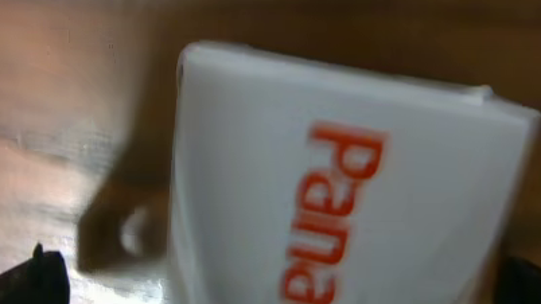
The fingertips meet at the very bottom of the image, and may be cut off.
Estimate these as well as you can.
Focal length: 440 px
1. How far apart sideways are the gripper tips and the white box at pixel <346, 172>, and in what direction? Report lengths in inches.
right 0.4 inches
